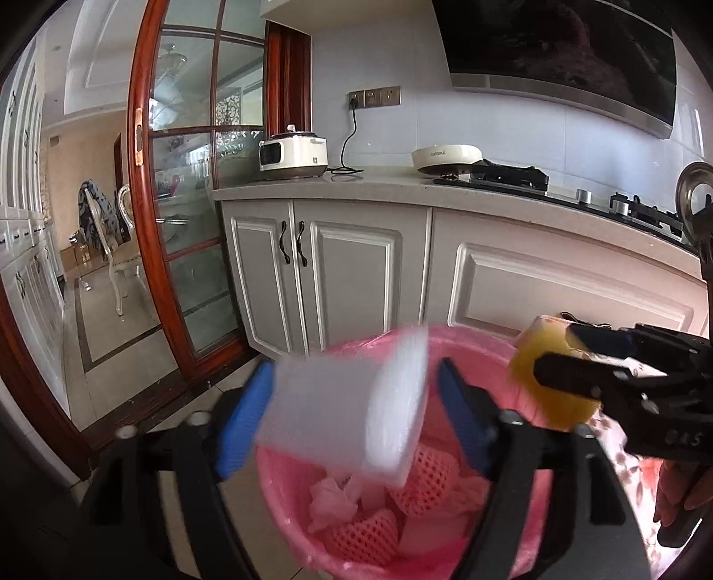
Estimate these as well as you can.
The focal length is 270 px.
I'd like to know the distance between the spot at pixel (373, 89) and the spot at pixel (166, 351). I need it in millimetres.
1701 millimetres
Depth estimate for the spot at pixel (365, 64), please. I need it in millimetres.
915 millimetres
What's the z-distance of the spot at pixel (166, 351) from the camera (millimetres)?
1269 millimetres
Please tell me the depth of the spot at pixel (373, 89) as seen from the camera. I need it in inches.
37.7 inches
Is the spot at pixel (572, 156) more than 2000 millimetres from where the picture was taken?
no
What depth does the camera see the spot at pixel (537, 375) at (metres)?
0.112 metres
